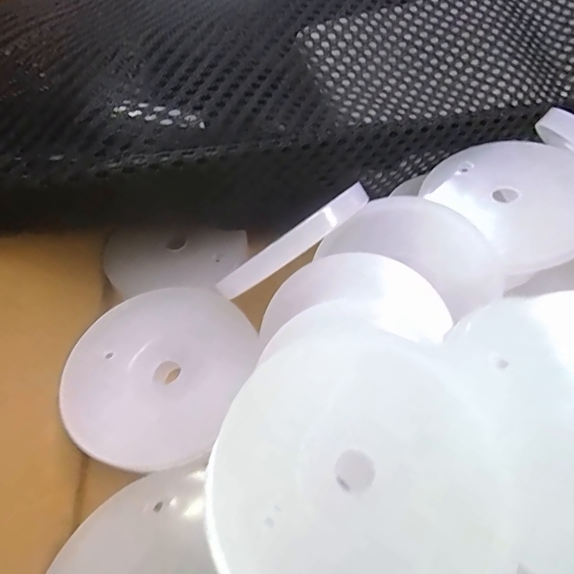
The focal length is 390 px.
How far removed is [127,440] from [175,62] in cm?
10.6

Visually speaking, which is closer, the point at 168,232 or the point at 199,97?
the point at 199,97

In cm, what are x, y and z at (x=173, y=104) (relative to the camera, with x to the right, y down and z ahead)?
(-3.3, -5.2, 11.3)

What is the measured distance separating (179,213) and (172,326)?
41 millimetres

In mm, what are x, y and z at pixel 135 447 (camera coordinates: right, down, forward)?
(-38, 40, 98)

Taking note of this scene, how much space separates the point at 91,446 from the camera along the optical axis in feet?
0.320

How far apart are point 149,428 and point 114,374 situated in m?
0.019

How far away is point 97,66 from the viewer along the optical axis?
114 mm

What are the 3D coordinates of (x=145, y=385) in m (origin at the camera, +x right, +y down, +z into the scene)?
(-0.039, 0.027, 0.108)

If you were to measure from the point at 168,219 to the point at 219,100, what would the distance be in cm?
4.4

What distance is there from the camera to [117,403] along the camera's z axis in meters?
0.105

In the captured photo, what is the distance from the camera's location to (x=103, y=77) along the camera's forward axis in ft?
0.373

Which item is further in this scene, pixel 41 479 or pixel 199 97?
pixel 199 97

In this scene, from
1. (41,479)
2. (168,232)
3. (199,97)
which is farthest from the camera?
(168,232)

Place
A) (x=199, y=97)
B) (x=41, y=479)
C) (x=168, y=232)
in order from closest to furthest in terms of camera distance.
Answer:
(x=41, y=479)
(x=199, y=97)
(x=168, y=232)

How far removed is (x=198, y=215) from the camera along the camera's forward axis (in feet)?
0.435

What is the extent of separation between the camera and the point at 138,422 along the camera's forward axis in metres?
0.102

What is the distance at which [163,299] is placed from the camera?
120 mm

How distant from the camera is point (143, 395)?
0.106 m

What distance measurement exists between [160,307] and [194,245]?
29 millimetres

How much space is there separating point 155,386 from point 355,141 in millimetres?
91

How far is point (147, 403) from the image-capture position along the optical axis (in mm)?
105
